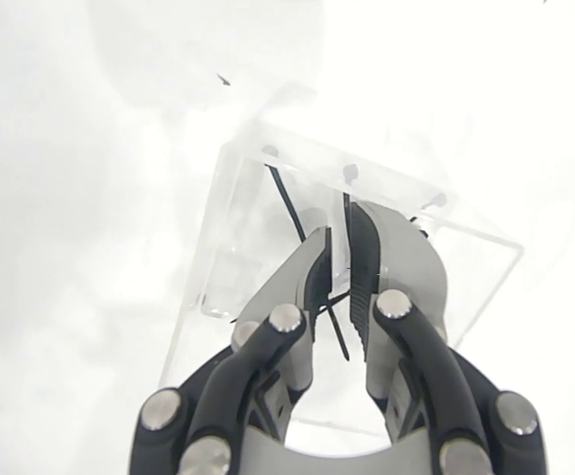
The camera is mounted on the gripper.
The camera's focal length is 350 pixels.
- From where this photo was taken, how far away is pixel [199, 114] in meters? Use a full sentence.
- The distance from the camera to pixel [199, 114] is 0.124 m.
- What distance is pixel [517, 250] from the camera at in meters? Use a full sentence.
- The range from the camera to pixel [517, 250] is 0.143 m.
- the depth at pixel [42, 354] in meters? Use a full sentence.
- Relative to the camera, pixel [42, 354] sits at a depth of 0.179 m.
- depth from camera for pixel [370, 18]
Report lengths in meters. Use a full sentence.
- The depth of pixel [370, 18] is 0.105 m.
- From the viewpoint of this shot, is pixel [184, 459] under 0.09 m away? (Y/N)
- Y
- In this picture, how far from the camera is pixel [4, 469] in meters? Use a full sentence.
- Along the camera's viewing axis, pixel [4, 469] is 0.220 m out.
- how far away is pixel [546, 415] from the camera in this shot
Report lengths in meters. Use a full sentence.
- From the lens, pixel [546, 415] is about 0.197 m away.
